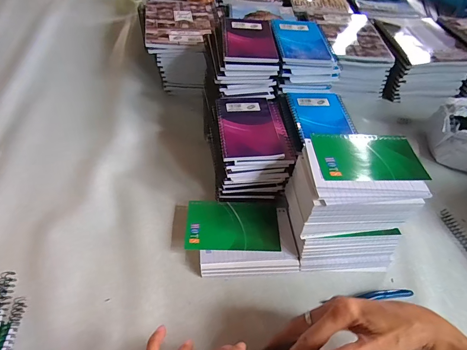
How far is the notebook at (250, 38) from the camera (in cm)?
49.9
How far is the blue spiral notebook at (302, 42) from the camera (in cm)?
51.8
